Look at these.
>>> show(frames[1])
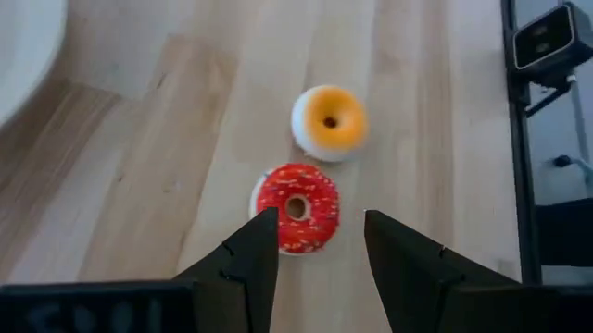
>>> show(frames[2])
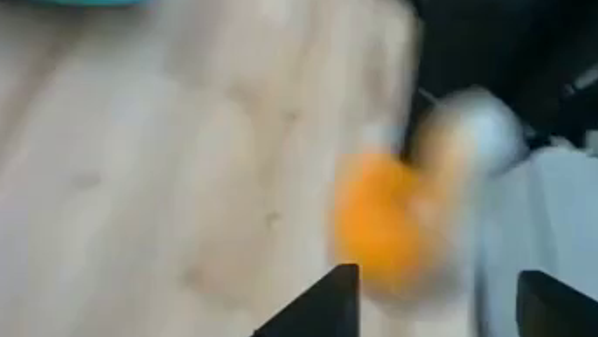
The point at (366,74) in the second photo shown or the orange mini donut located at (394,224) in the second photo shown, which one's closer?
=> orange mini donut located at (394,224) in the second photo shown
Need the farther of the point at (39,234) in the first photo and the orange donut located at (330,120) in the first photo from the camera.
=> orange donut located at (330,120) in the first photo
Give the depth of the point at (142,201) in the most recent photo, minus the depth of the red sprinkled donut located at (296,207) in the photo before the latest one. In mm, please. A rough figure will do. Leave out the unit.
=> 132
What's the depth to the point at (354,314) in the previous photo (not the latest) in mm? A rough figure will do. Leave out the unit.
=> 181
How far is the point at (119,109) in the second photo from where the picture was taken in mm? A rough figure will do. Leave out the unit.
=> 321
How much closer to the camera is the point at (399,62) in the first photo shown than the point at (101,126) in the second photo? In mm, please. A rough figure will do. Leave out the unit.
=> 65
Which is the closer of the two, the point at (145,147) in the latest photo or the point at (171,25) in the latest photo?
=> point at (145,147) in the latest photo
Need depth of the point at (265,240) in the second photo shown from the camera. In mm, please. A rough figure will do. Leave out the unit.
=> 337
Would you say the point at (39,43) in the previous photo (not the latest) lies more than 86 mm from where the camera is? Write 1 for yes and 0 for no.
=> 1
